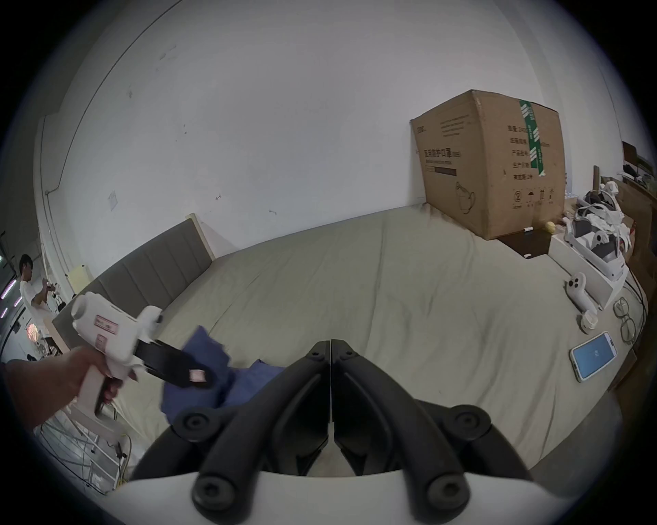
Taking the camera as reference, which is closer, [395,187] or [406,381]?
[406,381]

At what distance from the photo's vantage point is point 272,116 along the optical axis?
0.872 meters

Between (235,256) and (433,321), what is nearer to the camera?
(433,321)

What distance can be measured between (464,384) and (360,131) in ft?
3.745

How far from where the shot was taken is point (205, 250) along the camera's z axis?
3.971ft

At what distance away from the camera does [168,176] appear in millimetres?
1029

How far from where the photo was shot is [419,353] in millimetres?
294

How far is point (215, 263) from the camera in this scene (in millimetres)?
1187

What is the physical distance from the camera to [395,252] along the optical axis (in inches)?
24.58

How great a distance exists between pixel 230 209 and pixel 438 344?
1.301 m

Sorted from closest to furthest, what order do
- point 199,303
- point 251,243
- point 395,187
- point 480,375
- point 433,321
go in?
point 480,375, point 433,321, point 199,303, point 395,187, point 251,243

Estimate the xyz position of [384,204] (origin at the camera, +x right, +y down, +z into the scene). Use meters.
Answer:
(0.329, -0.346, 1.084)

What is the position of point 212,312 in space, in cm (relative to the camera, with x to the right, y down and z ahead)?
(-42.1, 18.0, 61.2)

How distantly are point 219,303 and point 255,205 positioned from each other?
0.699m

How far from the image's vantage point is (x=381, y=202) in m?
1.083

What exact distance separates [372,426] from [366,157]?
1.137 meters

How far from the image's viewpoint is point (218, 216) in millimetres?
1173

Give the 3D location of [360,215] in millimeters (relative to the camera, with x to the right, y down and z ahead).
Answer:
(191, -286, 1133)

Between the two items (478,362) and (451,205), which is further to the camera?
(451,205)

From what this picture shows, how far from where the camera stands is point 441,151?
664 mm

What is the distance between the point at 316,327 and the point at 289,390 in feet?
1.240

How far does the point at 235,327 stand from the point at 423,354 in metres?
0.486

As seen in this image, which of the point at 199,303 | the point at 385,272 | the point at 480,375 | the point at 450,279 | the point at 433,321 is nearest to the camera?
the point at 480,375
